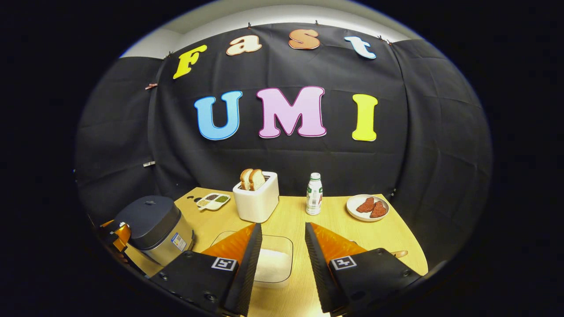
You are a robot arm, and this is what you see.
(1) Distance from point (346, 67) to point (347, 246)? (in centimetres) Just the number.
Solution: 96.1
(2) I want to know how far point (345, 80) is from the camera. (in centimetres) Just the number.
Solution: 63.5
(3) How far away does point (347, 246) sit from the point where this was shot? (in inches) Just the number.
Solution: 3.3
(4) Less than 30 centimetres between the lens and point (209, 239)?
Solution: nope
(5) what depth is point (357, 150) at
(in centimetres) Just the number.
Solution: 73.8
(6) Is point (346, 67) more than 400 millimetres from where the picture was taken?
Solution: yep
